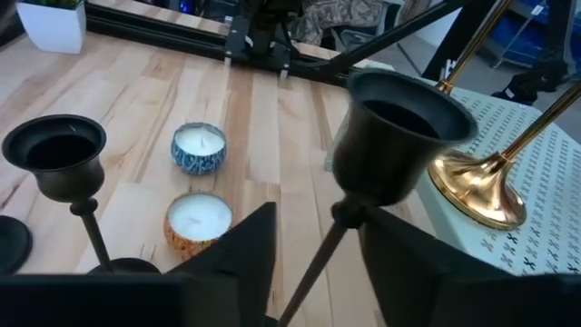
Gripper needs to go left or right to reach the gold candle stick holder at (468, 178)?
It's right for the gold candle stick holder at (468, 178).
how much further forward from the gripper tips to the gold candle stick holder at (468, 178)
8.1cm or so.
